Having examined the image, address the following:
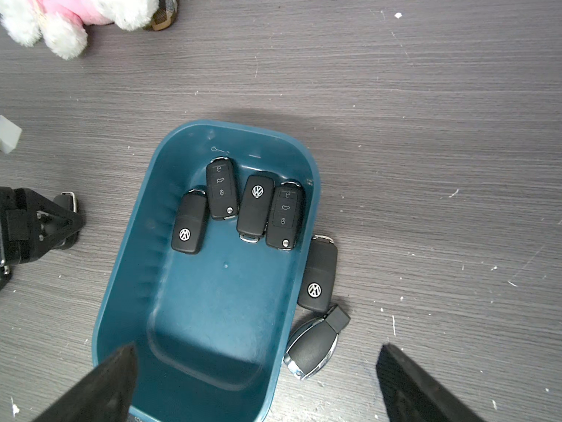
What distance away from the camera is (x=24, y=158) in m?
0.348

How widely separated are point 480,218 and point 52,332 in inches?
19.56

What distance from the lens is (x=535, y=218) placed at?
249 mm

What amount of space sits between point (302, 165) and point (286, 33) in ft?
0.658

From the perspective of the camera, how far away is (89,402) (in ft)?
0.213

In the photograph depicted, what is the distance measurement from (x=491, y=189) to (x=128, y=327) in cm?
37.9

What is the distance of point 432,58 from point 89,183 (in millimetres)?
453

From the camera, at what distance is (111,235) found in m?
0.303

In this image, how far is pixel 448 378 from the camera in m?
0.230

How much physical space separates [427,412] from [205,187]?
264 mm

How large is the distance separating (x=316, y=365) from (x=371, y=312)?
0.233 feet

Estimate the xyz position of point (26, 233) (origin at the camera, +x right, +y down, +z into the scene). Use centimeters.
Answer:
(-23.3, 1.9, 21.2)

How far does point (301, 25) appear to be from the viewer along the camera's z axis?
32.9 cm

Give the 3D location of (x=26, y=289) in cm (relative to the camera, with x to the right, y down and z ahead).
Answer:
(-33.6, 9.6, 30.5)

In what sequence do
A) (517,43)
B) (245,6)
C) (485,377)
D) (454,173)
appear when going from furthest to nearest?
(245,6)
(517,43)
(454,173)
(485,377)

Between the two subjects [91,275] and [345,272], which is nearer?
[345,272]

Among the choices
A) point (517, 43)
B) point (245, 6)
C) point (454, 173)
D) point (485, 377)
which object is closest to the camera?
point (485, 377)

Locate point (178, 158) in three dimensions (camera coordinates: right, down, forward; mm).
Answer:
(-109, -52, 258)

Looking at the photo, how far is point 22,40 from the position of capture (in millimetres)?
371

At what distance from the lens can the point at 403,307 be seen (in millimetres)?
246

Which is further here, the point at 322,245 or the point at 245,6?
the point at 245,6

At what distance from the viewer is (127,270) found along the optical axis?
22.4cm
